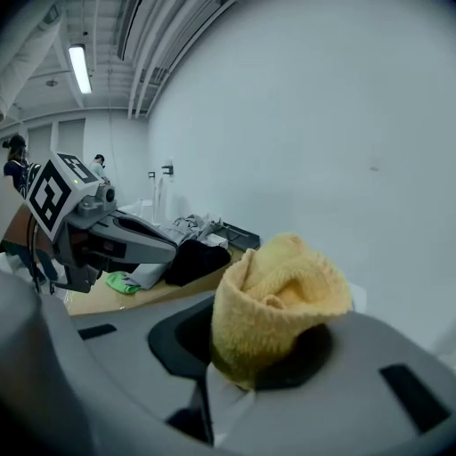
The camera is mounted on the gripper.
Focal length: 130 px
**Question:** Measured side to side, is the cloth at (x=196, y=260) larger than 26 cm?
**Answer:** no

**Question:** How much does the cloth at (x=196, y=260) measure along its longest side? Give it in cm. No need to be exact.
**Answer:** 22 cm

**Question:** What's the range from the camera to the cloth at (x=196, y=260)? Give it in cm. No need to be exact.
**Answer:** 43 cm

